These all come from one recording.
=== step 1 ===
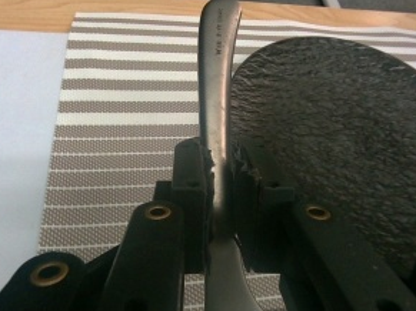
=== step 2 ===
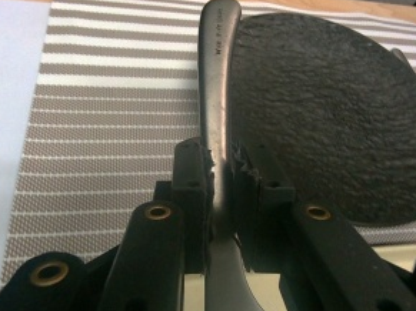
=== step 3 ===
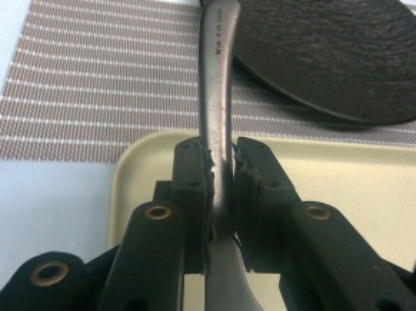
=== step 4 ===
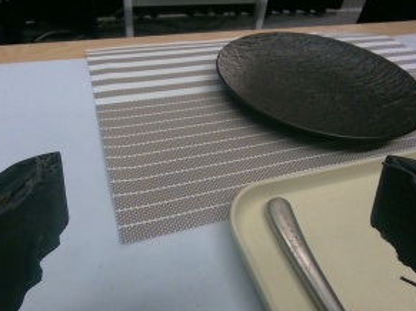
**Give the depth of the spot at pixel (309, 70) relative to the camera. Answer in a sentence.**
The camera is 14.0 inches from the spot at pixel (309, 70).

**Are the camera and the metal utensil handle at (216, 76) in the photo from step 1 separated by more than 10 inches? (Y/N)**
N

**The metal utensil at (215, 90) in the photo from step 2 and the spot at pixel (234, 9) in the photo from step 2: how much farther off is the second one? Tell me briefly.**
1.3 inches.

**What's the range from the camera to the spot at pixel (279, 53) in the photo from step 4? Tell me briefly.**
14.7 inches.

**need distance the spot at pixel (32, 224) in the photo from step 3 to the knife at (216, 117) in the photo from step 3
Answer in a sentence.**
I'd say 4.0 inches.

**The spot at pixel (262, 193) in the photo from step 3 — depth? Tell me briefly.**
Close to 3.1 inches.

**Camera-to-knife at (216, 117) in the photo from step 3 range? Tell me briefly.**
Approximately 3.9 inches.

